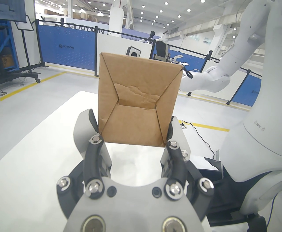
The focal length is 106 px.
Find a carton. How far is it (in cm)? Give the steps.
Location: (136, 98)
Edge pixels: (129, 144), (142, 58)
Span in pixels = √((142 - 129)² + (144 - 58)²) = 87 px
True span ≈ 8.6 cm
Distance = focal length · true span / span in pixels = 106 · 8.6 / 87 = 10.5 cm
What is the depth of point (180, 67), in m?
0.10
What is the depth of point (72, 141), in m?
0.38
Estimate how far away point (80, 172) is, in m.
0.08
